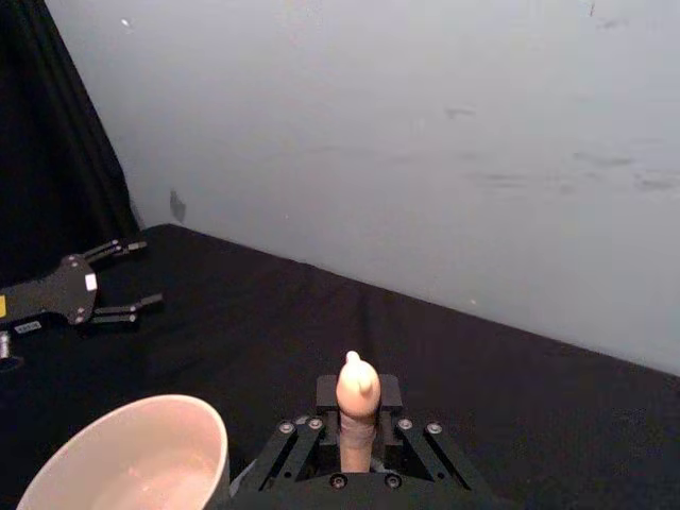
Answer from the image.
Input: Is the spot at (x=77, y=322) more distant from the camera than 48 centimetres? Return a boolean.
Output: false
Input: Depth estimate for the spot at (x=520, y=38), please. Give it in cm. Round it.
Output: 32 centimetres
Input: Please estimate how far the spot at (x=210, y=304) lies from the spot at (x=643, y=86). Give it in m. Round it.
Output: 0.51 metres
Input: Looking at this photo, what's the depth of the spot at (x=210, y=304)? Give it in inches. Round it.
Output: 22 inches
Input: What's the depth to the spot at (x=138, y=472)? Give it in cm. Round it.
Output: 32 centimetres
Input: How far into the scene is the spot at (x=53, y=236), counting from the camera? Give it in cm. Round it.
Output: 91 centimetres
